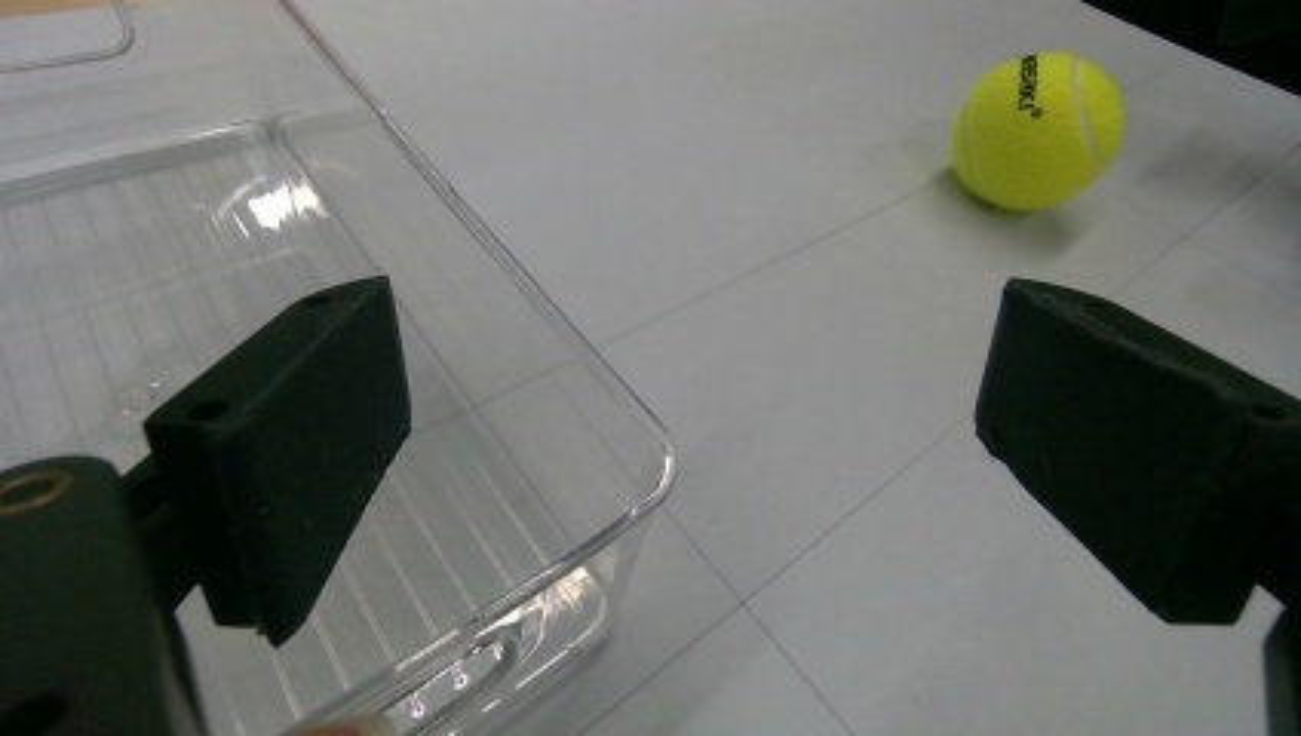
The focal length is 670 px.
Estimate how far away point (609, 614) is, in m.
0.164
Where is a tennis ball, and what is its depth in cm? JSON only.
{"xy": [1041, 115], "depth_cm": 26.8}
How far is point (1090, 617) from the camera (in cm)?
18.5
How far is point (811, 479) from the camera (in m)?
0.199
